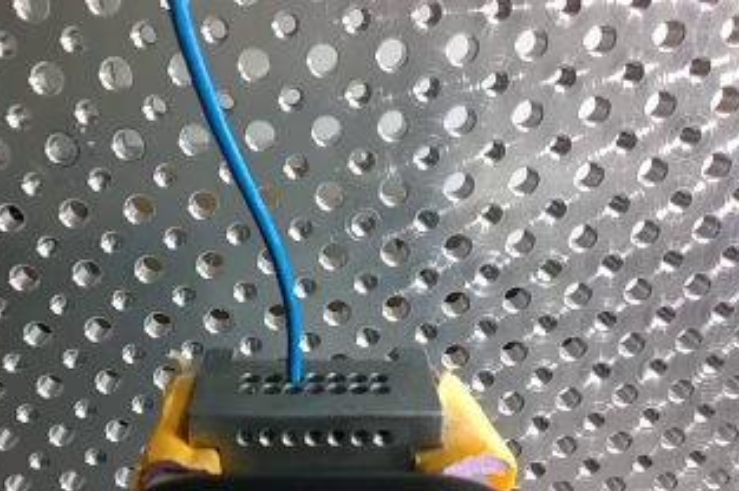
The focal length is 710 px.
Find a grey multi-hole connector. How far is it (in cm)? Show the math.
Position in the image: (350, 419)
Endpoints: (190, 410), (440, 410)
Size in the image = 440 - 190 = 250 px
Real size ≈ 4.1 cm
Depth = focal length * real size / size in the image = 710 * 4.1 / 250 = 11.6 cm
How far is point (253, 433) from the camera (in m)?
0.117
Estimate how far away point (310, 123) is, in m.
0.214
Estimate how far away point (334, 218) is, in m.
0.226
